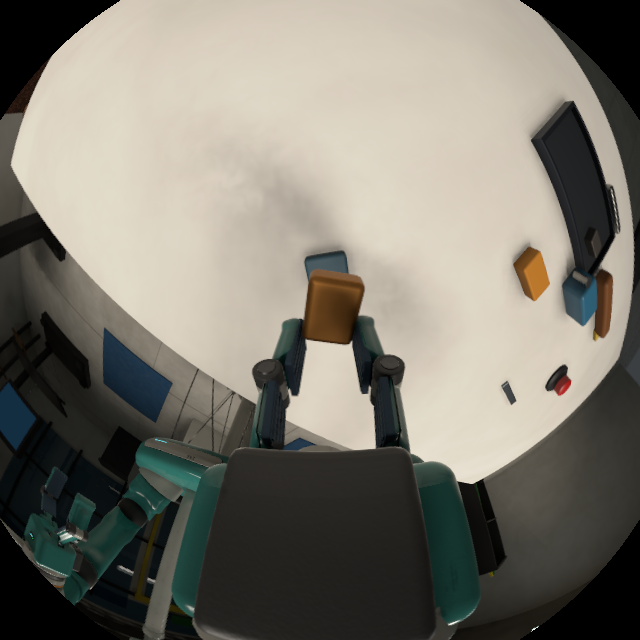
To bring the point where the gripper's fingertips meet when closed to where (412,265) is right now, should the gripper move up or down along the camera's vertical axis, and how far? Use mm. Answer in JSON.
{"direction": "up", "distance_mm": 80}

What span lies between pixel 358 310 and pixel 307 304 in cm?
2.7

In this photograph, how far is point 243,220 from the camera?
225mm

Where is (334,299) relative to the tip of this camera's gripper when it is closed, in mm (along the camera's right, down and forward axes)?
(2, -26, -19)

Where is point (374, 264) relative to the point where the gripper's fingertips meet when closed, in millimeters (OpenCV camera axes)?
(57, -79, 113)

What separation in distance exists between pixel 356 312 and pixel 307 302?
2.7 centimetres

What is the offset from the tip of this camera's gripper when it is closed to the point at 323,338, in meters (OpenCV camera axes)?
(-0.003, -0.005, -0.006)

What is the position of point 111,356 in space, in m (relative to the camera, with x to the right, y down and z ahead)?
(-1.811, 0.317, 1.366)

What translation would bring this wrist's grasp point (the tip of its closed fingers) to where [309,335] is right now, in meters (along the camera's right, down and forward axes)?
(-0.011, -0.007, -0.007)

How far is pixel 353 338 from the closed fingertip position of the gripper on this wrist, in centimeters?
1.8

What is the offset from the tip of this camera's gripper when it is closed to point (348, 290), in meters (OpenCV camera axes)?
(0.009, -0.031, -0.021)

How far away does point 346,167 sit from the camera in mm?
196

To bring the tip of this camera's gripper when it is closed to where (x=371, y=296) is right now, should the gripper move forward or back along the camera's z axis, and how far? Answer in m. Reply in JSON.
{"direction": "forward", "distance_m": 0.133}

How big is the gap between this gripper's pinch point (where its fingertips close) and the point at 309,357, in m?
0.19

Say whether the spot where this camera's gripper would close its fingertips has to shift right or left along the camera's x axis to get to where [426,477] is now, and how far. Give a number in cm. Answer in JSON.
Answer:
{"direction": "right", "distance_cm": 2.1}

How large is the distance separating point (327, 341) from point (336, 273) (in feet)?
0.13

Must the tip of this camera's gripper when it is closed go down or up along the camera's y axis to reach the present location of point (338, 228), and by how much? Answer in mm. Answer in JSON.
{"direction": "up", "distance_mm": 114}

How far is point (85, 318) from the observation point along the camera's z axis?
3.941ft

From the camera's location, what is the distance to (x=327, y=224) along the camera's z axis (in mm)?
227

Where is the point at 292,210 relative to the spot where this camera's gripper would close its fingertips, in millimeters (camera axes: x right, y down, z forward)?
(-34, -132, 85)
